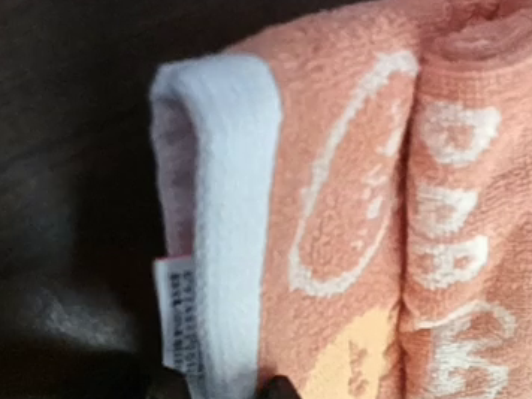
**Want the towel located at (381, 166) closer to the image centre? Push it from which side, left or right?
A) right
B) left**
A)

**Suppose a half-photo thumbnail must include the part of the towel located at (381, 166). Which half, left or right, should it show?
A) right
B) left**
A)

